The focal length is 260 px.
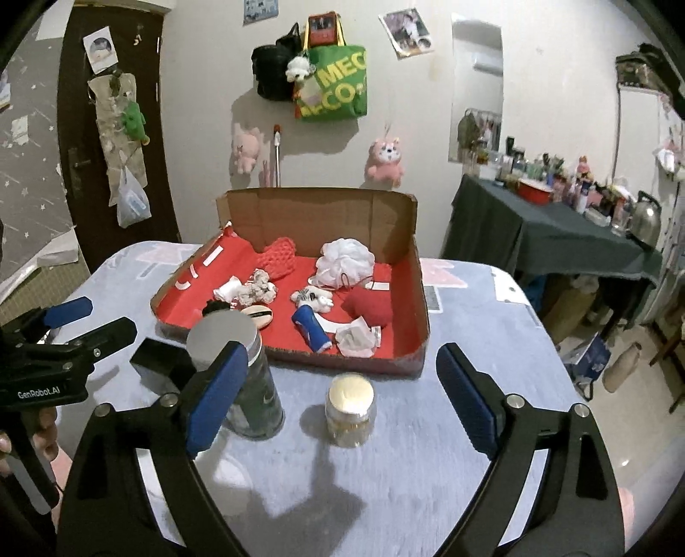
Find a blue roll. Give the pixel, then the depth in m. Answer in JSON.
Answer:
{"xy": [313, 330], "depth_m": 0.323}

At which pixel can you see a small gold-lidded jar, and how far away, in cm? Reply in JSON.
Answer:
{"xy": [350, 409], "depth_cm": 17.7}

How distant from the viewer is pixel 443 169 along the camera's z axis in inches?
49.42

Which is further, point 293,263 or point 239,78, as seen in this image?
point 239,78

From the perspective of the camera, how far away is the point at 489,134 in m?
1.102

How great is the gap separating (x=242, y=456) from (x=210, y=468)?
1.45 inches

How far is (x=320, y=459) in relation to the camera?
0.659 feet

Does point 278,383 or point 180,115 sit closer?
point 278,383

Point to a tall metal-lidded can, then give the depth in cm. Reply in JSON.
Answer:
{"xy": [258, 398], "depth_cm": 18.6}

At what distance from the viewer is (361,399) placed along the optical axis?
0.184 meters

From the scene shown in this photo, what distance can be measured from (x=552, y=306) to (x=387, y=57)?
5.040 feet

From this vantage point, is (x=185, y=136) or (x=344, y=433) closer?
(x=344, y=433)

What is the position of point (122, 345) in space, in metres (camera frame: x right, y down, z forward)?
(-0.138, 0.046, 0.121)

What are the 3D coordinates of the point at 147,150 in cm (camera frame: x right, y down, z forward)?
(-119.0, -76.1, 117.8)

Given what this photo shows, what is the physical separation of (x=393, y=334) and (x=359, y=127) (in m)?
1.197

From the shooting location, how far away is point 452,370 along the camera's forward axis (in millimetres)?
93

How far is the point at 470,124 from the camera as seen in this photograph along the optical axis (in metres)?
1.096

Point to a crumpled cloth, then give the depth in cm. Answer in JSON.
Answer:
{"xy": [355, 339], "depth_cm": 31.5}

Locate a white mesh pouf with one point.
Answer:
(347, 262)

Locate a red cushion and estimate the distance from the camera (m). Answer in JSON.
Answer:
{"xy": [370, 306], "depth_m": 0.346}

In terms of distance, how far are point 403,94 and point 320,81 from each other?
432 mm

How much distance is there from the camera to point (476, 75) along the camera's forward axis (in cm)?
93.9

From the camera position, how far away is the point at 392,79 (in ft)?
3.407
